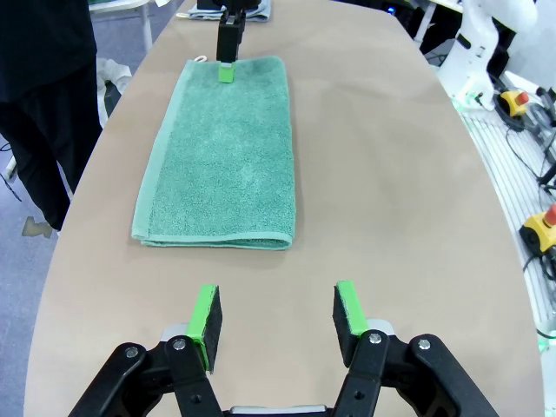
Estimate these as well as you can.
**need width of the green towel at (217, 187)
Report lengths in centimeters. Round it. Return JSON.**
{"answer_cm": 18}

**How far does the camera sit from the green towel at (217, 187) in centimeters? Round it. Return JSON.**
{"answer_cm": 36}

